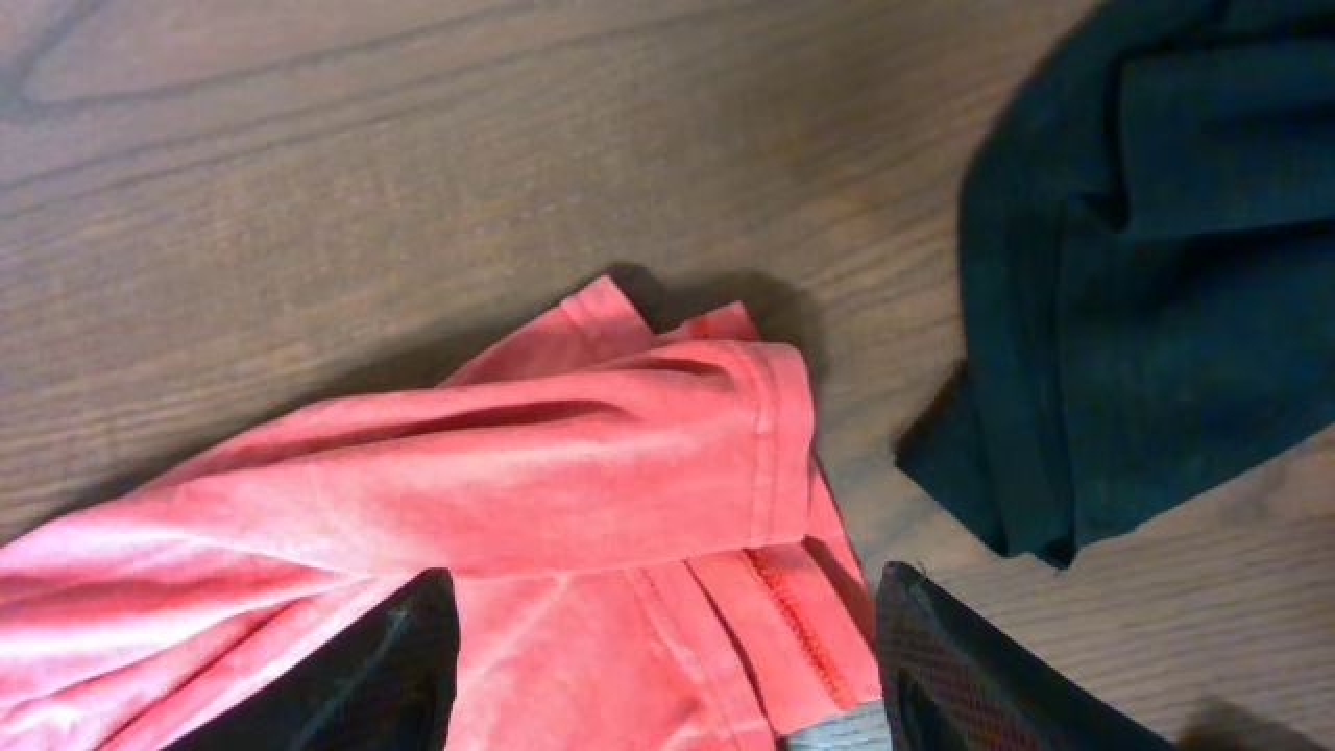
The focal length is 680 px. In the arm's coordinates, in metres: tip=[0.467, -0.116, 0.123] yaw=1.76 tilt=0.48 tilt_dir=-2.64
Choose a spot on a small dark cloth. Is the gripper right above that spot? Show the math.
Small dark cloth: at (1148, 199)
Where the gripper would land: (723, 491)
Offset right in the image ≈ 0.114 m
Offset up in the image ≈ 0.083 m
Image right, in the arm's axes = (cos(yaw), sin(yaw)) = (cos(1.76), sin(1.76)) = (-0.188, 0.982)
Image up, in the arm's axes = (-sin(yaw), cos(yaw)) = (-0.982, -0.188)
Move = offset right × image right + offset up × image up = 0.114 × (-0.188, 0.982) + 0.083 × (-0.982, -0.188) = (-0.103, 0.096) m
New position = tip + move = (0.467, -0.116) + (-0.103, 0.096) = (0.364, -0.020) m
Distance to move = √((-0.103)² + 0.096²) = 0.141 m
Lined up (within 0.02 m)? 0.141 ≥ 0.02, so no
